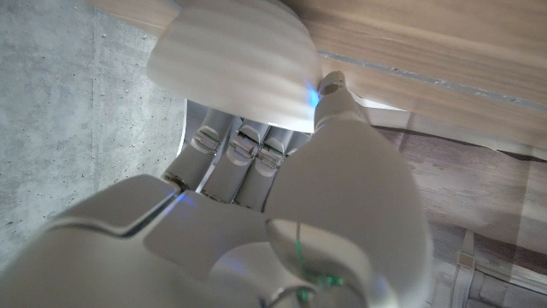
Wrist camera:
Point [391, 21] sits 112 mm from the camera.
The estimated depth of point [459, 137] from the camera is 406 mm.
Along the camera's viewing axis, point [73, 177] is 368 mm out.
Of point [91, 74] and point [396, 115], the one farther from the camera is point [396, 115].
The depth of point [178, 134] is 641 mm.
